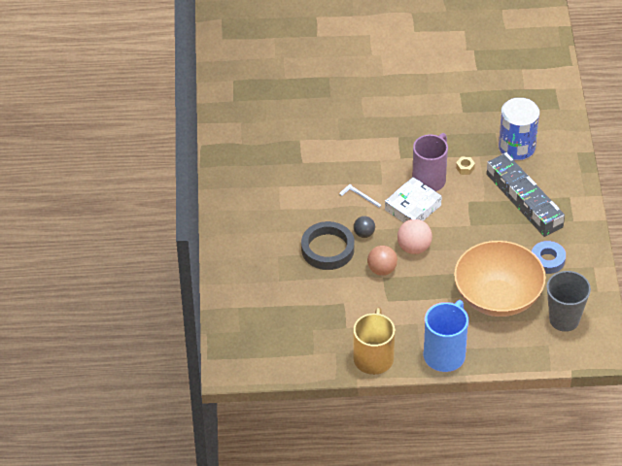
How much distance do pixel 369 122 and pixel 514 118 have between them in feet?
1.04

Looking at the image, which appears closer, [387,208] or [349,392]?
[349,392]

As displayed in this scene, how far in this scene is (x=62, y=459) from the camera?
188.81 inches

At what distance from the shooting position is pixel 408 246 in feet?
13.05

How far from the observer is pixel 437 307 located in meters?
3.81

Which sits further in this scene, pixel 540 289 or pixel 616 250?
pixel 616 250

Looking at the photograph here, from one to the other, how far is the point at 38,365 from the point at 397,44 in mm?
1236

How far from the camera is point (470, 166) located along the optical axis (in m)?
4.14

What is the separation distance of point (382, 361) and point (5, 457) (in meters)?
1.32

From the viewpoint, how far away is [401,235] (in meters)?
3.98

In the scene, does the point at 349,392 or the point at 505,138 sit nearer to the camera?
the point at 349,392

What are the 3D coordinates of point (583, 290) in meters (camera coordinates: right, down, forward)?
(0.503, 0.107, 3.869)

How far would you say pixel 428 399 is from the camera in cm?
489.5

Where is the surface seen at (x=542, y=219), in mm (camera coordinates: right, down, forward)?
(445, -25, 4020)

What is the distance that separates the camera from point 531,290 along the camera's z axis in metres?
3.94

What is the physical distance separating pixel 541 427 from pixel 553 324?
98.9cm

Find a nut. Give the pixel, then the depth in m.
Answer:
[465, 162], 4.161 m

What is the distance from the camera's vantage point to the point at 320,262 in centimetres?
398.2
